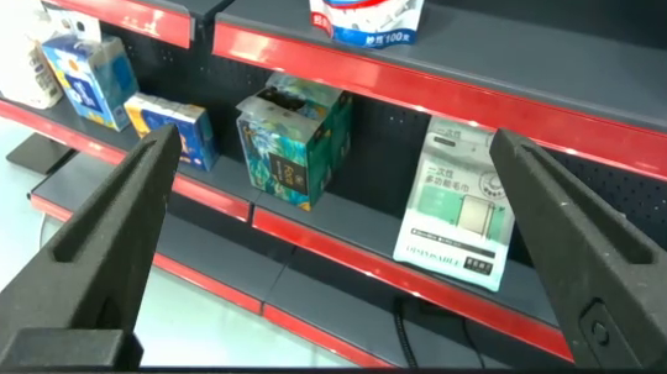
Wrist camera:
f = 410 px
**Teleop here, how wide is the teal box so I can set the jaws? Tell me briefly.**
Just about 14.4cm.

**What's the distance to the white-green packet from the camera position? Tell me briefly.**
It's roughly 66.5cm from the lens.

